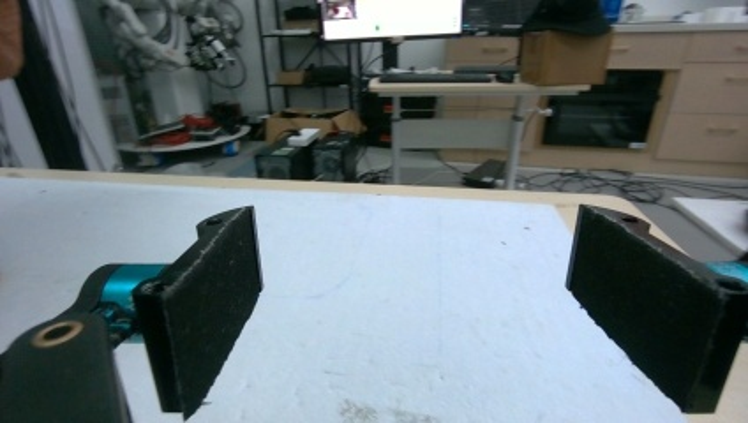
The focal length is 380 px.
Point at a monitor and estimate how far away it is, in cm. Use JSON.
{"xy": [357, 20], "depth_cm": 169.4}
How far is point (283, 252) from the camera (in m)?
0.337
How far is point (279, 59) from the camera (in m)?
3.521
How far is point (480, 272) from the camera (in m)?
0.304
